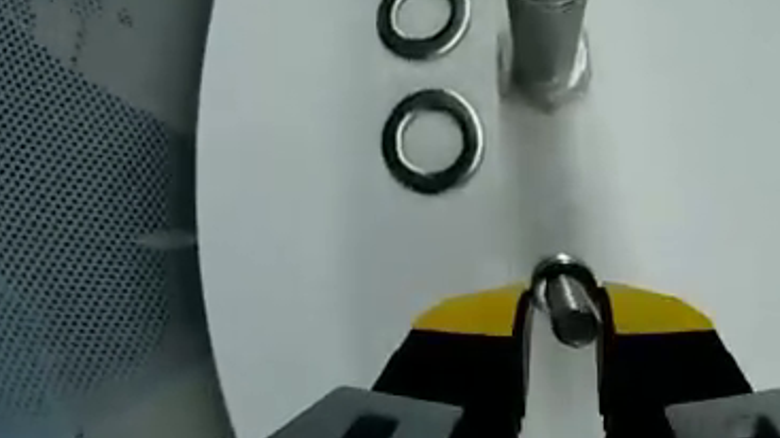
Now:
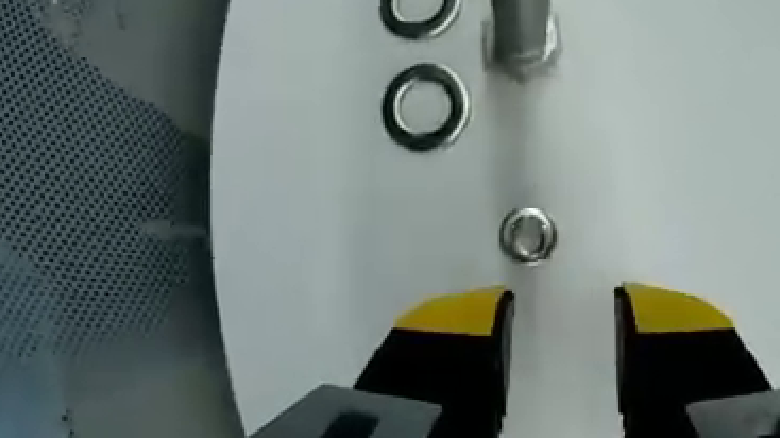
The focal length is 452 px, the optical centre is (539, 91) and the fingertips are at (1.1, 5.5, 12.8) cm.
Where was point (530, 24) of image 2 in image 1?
[559, 50]
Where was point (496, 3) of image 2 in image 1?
[515, 20]
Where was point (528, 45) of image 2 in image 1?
[554, 72]
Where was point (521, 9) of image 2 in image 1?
[550, 35]
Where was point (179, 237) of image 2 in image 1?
[177, 248]
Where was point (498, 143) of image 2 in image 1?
[518, 186]
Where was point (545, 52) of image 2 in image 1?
[572, 77]
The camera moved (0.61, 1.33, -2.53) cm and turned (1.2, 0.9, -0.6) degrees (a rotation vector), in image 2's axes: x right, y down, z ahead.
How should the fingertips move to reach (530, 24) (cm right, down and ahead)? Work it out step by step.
In image 1: (559, 50)
Lens distortion: small
With the camera's turn undone = (559, 50) rotated by (-1.2, -0.9, 0.6) degrees = (552, 60)
Parallax in y = 60 - 24 = 36 px
Pixels from centre = 60 - 91 = -31 px
Depth = (focal length * move down - pixels from centre * move ahead) / parallax = (452 * 1.33 - (-31) * (-2.53)) / 36 = (601.16 - 78.43) / 36 = 522.73 / 36 = 14.5 cm
Right of the camera = (x - centre x) * depth / focal length = (530 - 539) * 14.5 / 452 = -0.3 cm
Down from the camera = (y - centre y) * depth / focal length = (24 - 91) * 14.5 / 452 = -2.1 cm
From the fingertips = (right, down, depth) - fingertips = (-0.3, -2.1, 14.5) - (1.1, 5.5, 12.8) = (-1.4, -7.6, 1.7) cm
Would closing now pinch that exact spot? no
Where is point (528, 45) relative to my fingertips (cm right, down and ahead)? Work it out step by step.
In image 1: (554, 72)
Lens distortion: small
With the camera's turn undone = (554, 72) rotated by (-1.2, -0.9, 0.6) degrees = (547, 82)
Parallax in y = 82 - 45 = 37 px
Pixels from centre = 82 - 91 = -9 px
Depth = (focal length * move down - pixels from centre * move ahead) / parallax = (452 * 1.33 - (-9) * (-2.53)) / 37 = (601.16 - 22.77) / 37 = 578.39 / 37 = 15.6 cm
Right of the camera = (x - centre x) * depth / focal length = (528 - 539) * 15.6 / 452 = -0.4 cm
Down from the camera = (y - centre y) * depth / focal length = (45 - 91) * 15.6 / 452 = -1.6 cm
From the fingertips = (right, down, depth) - fingertips = (-0.4, -1.6, 15.6) - (1.1, 5.5, 12.8) = (-1.5, -7.1, 2.8) cm
Would closing now pinch that exact spot? no
